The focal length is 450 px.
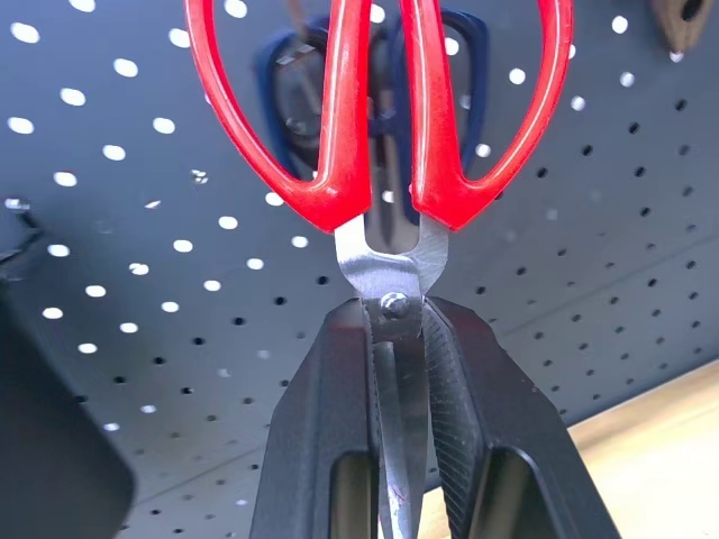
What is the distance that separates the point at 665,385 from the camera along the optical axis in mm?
293

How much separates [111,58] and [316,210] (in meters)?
0.131

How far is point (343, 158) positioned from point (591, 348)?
0.275 meters

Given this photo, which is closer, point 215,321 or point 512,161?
point 512,161

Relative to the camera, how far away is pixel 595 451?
0.281 meters

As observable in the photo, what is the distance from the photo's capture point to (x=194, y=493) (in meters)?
0.303

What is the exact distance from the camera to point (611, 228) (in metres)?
0.248

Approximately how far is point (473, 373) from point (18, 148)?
0.648 feet

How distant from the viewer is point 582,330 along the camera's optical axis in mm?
287

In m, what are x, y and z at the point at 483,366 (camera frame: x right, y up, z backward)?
(0.020, -0.016, -0.071)

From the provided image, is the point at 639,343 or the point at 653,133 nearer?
the point at 653,133

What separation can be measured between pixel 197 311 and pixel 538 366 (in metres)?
0.219

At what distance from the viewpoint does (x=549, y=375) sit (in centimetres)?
30.2

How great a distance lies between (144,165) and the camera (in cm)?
18.5

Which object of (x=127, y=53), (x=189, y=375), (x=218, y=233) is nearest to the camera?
(x=127, y=53)

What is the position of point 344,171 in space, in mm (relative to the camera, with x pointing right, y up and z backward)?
(-3, 19, -86)

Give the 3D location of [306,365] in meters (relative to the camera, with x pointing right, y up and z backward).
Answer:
(-0.009, -0.016, -0.074)

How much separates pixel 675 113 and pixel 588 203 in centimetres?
5.8

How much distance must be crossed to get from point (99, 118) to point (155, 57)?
3.4cm

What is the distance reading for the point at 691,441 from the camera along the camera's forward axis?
0.866 ft

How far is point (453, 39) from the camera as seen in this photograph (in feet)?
0.595

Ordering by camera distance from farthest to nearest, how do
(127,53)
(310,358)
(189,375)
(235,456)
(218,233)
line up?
(235,456) > (189,375) > (218,233) > (127,53) > (310,358)
